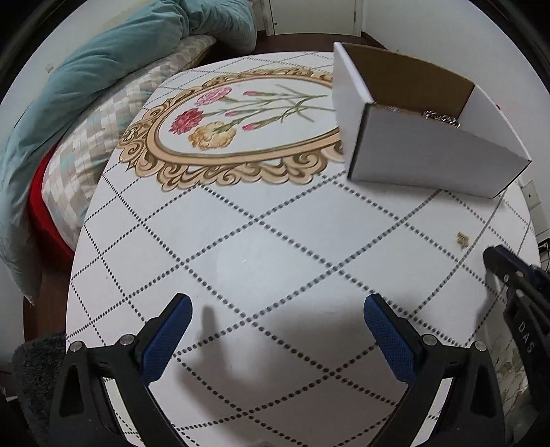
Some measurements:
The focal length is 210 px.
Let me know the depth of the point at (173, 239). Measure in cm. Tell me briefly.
In camera coordinates, the point at (173, 239) has a depth of 15 cm.
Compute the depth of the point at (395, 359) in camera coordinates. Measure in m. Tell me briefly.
Relative to the camera, the point at (395, 359) sits at a depth of 0.07 m.
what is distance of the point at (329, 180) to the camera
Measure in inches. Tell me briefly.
The distance from the camera to the point at (329, 180) is 6 in.
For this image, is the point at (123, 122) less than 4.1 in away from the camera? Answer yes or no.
no
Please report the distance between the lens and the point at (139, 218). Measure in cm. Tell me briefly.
The depth of the point at (139, 218) is 16 cm.
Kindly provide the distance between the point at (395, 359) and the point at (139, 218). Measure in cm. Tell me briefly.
Measured point to point, the point at (395, 359) and the point at (139, 218) are 21 cm apart.
